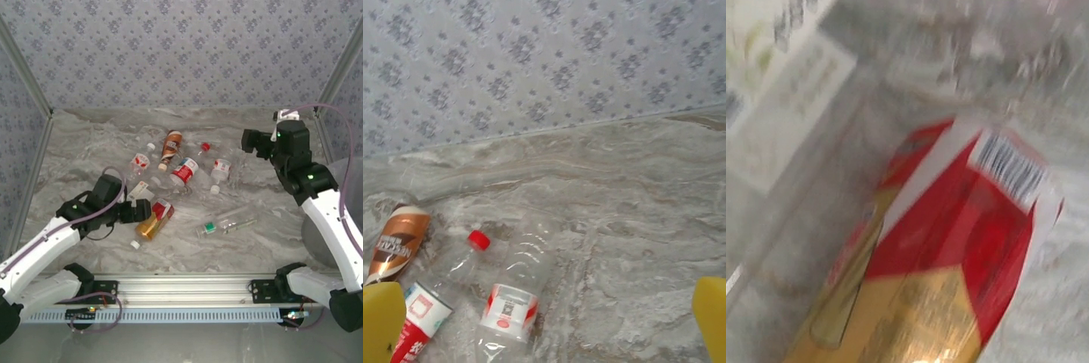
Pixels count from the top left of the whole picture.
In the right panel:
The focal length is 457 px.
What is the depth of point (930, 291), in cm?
15.9
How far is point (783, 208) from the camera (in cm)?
20.6
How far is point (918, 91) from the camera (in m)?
0.230
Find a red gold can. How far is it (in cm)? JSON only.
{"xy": [922, 326], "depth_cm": 15.7}
